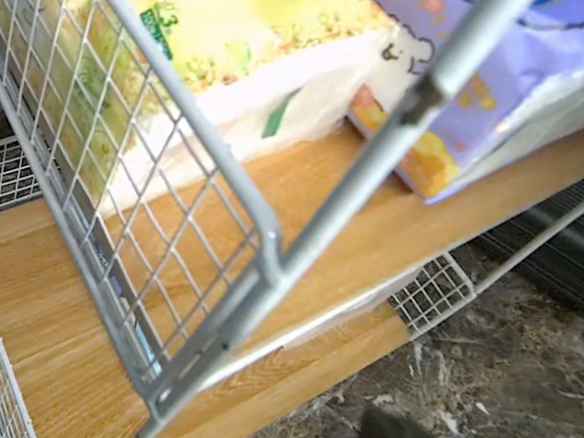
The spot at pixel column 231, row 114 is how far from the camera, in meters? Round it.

0.16m

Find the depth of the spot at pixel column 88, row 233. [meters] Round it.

0.17m

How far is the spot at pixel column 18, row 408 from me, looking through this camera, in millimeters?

297mm

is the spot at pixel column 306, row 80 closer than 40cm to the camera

yes

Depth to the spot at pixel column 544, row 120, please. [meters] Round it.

0.21m

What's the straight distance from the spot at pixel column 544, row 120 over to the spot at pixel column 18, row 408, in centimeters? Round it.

25cm

